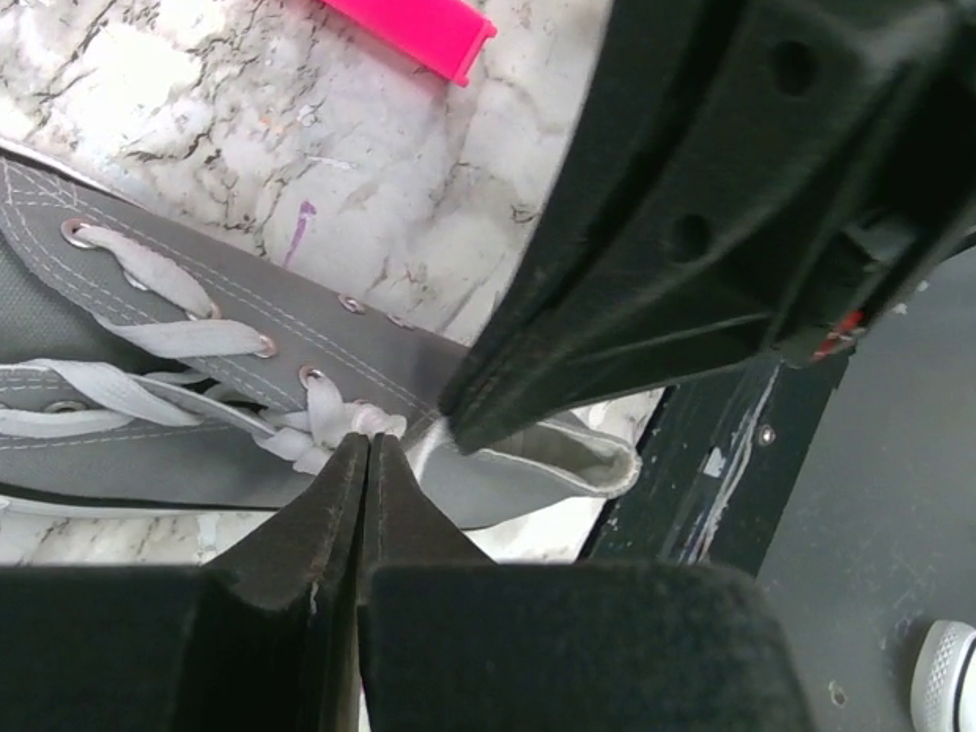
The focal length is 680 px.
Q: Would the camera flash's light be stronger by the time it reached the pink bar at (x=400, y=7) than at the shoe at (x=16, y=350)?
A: no
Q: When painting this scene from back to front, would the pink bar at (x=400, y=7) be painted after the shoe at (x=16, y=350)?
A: no
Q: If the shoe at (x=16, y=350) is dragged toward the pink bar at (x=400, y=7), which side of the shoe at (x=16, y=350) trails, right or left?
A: left
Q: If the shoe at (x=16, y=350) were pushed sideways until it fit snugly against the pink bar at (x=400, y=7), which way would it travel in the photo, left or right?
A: right
